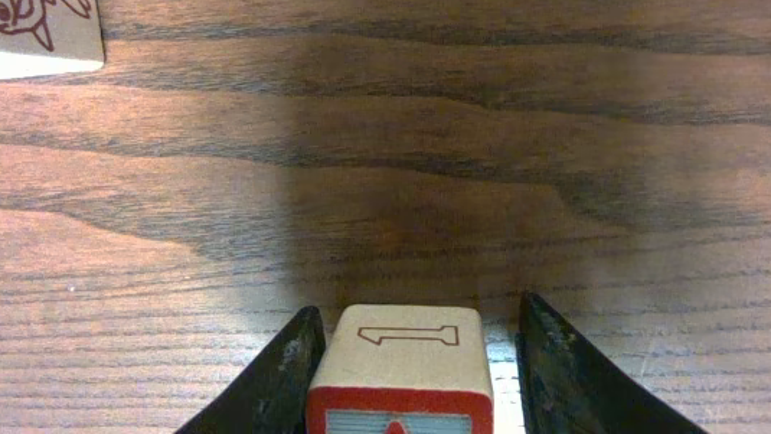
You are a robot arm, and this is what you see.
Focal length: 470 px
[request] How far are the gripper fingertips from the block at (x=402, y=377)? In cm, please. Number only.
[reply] 1.7
